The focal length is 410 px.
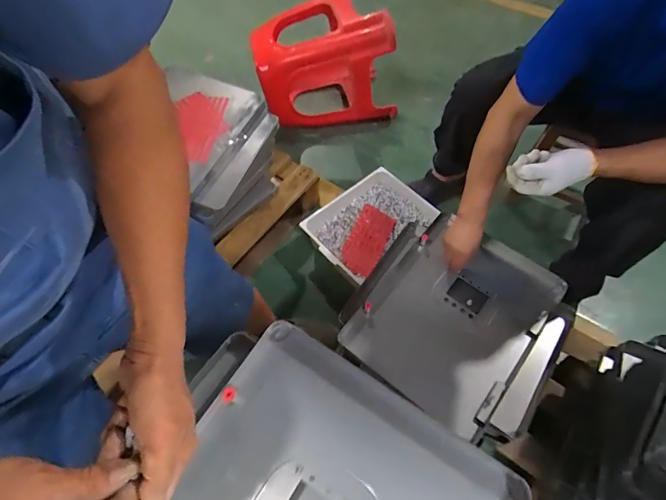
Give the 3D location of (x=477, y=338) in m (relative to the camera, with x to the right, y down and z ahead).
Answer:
(0.323, 0.199, 0.911)

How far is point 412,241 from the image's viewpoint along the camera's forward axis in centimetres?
107.0

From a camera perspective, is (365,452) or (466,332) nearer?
(365,452)

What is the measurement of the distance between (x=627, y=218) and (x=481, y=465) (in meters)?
0.69

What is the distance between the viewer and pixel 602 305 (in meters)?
1.29

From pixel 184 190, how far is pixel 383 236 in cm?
94.2

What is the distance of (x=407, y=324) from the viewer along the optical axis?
0.94 metres

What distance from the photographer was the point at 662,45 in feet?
2.10

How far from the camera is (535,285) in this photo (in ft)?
3.26

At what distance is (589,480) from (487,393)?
0.25 meters

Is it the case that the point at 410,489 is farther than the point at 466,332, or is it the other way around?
the point at 466,332

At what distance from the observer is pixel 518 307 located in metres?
0.95

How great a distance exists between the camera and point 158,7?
10.18 inches

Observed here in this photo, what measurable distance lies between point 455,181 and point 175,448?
1.18 meters

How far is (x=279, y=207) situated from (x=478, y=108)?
24.54 inches

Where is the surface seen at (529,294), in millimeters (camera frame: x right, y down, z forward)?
(475, 107, 980)

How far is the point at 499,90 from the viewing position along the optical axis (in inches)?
34.45

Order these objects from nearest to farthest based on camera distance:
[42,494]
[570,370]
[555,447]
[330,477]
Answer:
[42,494], [330,477], [555,447], [570,370]

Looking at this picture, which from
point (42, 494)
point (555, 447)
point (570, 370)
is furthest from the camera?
point (570, 370)

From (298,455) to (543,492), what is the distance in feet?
2.16

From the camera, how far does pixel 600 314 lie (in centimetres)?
128.4

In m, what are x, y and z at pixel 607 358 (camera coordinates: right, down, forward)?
(0.640, 0.253, 0.947)

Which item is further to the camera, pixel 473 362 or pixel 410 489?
pixel 473 362
